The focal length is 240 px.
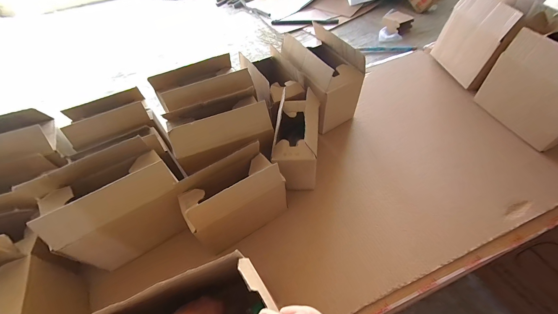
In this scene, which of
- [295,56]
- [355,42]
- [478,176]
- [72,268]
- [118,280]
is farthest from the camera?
[355,42]

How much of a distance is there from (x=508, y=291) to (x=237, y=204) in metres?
1.267

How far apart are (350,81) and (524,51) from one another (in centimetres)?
41.4

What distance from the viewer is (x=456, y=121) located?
2.724 ft

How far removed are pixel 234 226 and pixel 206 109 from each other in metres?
0.300

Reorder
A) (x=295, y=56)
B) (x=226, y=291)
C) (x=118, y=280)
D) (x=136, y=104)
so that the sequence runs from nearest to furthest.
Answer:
(x=226, y=291) < (x=118, y=280) < (x=136, y=104) < (x=295, y=56)

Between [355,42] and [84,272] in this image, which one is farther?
[355,42]

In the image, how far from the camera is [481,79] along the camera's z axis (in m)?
0.751

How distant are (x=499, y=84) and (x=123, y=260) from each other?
1.073 m

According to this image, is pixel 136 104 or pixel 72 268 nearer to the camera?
pixel 72 268

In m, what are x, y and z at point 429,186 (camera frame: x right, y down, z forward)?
(0.410, 0.080, 0.658)

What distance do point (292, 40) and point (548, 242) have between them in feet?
3.625

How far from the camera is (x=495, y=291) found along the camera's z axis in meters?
1.059

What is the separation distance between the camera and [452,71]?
877 mm

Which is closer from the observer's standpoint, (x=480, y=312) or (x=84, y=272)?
(x=84, y=272)

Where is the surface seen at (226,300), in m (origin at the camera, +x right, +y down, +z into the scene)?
(-0.081, 0.224, 0.378)

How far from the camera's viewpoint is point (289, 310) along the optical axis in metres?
0.276

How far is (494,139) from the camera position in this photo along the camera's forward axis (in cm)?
74.1

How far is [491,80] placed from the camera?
0.718m

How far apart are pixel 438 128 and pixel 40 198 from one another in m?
1.139

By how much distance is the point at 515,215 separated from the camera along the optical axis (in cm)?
54.2

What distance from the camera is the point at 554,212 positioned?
540mm

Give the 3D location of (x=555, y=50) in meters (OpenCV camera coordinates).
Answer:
(0.612, -0.236, 0.536)
